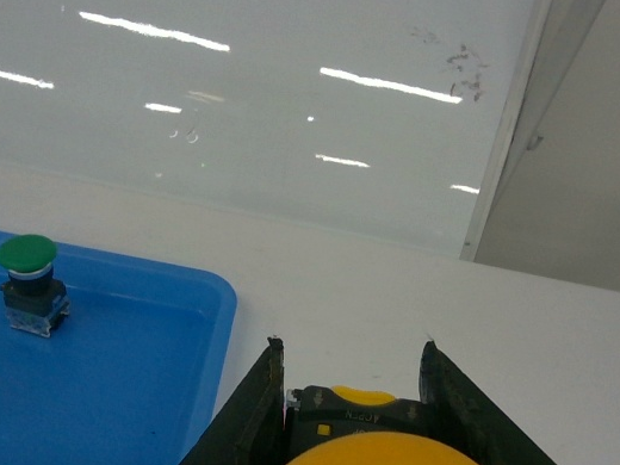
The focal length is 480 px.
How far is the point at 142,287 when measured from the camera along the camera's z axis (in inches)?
16.38

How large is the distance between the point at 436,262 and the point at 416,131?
0.526 ft

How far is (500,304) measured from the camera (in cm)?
53.7

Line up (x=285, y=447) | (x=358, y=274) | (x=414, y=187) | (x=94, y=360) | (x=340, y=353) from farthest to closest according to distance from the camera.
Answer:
(x=414, y=187) > (x=358, y=274) > (x=340, y=353) > (x=94, y=360) > (x=285, y=447)

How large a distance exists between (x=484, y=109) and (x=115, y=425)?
51.4cm

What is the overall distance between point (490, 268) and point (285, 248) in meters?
0.26

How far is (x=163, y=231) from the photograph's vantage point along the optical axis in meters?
0.51

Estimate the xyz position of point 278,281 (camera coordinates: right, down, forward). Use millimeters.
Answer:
(-32, 50, 483)

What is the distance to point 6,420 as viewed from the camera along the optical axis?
0.31 m

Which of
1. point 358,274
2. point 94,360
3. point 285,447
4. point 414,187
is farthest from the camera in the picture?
point 414,187

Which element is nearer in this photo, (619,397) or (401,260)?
(619,397)

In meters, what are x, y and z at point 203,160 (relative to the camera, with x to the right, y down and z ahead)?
(-0.127, -0.086, 0.571)

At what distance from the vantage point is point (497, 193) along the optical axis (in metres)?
0.61

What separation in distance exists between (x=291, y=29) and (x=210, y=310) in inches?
12.94

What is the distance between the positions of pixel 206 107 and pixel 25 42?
20.6 cm

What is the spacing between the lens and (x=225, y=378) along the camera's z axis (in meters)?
0.38

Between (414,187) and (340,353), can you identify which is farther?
(414,187)

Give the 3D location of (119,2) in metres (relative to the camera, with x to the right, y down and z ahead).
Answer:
(-0.206, -0.248, 0.522)

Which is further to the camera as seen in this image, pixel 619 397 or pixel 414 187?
pixel 414 187

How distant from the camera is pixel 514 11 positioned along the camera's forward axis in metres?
0.56

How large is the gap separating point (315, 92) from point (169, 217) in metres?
0.22

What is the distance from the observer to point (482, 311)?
52.0 centimetres

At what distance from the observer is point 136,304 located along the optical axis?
0.41m
